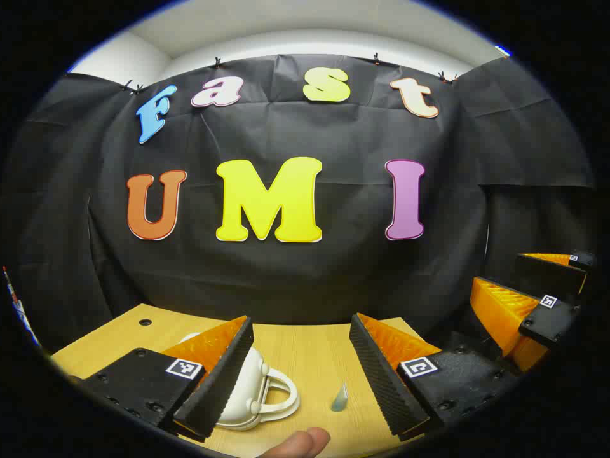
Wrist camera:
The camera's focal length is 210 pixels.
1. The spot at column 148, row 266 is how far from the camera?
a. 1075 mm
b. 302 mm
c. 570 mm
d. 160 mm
c. 570 mm
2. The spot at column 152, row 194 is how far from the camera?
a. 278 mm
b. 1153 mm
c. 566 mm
c. 566 mm
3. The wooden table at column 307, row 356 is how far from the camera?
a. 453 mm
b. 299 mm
a. 453 mm
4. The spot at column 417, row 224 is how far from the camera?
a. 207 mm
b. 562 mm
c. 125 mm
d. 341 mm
b. 562 mm
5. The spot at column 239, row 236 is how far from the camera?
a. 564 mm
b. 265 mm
a. 564 mm
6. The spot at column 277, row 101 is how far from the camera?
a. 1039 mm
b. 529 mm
b. 529 mm
